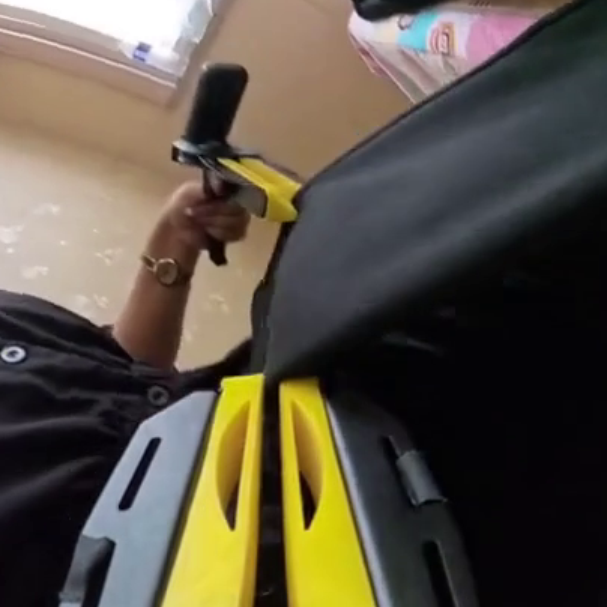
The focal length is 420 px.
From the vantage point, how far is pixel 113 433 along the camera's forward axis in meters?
0.206

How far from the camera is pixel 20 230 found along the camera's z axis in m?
0.810

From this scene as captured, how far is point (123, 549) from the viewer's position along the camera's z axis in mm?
61

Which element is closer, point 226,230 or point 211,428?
point 211,428

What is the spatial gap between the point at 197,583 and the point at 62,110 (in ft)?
5.217

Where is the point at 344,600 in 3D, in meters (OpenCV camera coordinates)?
(0.008, 0.047, 0.056)

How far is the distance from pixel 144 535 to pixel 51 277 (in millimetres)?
837

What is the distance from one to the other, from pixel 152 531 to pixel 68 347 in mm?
222

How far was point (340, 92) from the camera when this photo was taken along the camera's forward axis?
4.485ft

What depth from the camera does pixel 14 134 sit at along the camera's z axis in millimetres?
1155

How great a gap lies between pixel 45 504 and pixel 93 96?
1.476 m

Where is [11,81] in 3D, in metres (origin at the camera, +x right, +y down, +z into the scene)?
(-0.937, -0.801, 1.121)

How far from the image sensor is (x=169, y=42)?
129.7 centimetres

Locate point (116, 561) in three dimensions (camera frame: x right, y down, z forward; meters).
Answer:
(-0.032, 0.043, 0.058)

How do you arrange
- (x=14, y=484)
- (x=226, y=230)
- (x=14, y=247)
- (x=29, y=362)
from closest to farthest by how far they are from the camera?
(x=14, y=484)
(x=29, y=362)
(x=226, y=230)
(x=14, y=247)

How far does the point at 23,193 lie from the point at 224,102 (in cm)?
85.5

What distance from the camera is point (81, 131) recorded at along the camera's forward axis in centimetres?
129.1

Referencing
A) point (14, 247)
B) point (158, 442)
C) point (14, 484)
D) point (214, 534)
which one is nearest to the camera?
point (214, 534)

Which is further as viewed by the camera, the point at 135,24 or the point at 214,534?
the point at 135,24

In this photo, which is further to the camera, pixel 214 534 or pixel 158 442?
pixel 158 442

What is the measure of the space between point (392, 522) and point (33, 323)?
0.882 ft

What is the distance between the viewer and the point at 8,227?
0.794 meters

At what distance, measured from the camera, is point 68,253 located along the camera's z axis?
838 millimetres
